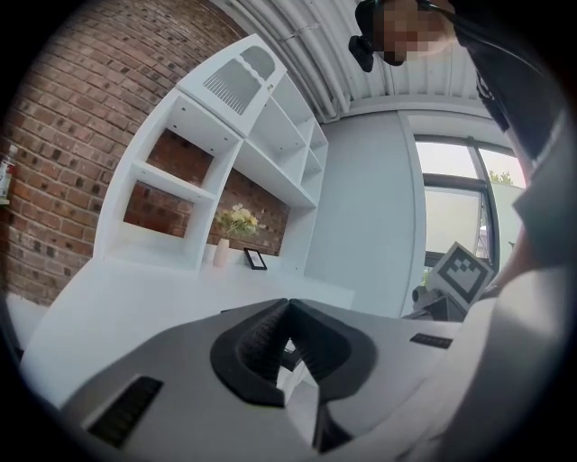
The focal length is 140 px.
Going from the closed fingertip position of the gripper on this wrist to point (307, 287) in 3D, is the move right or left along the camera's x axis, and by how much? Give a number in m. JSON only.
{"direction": "right", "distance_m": 0.091}

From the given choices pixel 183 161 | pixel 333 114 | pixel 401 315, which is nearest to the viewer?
pixel 183 161

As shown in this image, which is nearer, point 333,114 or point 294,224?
point 294,224

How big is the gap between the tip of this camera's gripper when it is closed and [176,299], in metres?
0.25

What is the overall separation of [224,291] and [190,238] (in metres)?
0.26

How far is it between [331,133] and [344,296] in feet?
5.85

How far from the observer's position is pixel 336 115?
1.28 metres

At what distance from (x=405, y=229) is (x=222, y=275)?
3.996 feet

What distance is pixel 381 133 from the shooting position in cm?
111.8

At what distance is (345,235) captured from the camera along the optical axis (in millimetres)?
1093

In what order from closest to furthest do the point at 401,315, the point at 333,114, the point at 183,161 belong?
the point at 183,161
the point at 401,315
the point at 333,114

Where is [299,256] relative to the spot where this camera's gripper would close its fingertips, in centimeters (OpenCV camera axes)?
(7.7, 13.5, 85.0)

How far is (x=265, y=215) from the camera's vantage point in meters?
1.01

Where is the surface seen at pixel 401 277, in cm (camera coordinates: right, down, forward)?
(82.9, 34.3, 79.4)

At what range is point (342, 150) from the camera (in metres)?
1.32

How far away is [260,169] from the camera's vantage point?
64.0 cm

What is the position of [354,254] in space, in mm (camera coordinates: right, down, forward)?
(536, 189, 1018)

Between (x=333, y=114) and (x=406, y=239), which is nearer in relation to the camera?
(x=406, y=239)

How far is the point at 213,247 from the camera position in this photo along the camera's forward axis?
0.63 metres

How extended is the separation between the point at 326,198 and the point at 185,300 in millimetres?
1291

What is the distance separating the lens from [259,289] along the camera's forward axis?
432 millimetres

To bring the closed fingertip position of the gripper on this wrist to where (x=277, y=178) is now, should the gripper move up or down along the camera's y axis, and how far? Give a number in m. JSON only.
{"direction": "up", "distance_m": 0.331}

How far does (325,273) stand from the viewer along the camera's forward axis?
1097mm

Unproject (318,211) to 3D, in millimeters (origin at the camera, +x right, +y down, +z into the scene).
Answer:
(296, -182, 1281)

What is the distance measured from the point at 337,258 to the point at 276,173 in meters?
0.82

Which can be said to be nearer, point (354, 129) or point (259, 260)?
point (259, 260)

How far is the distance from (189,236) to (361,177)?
1370 mm
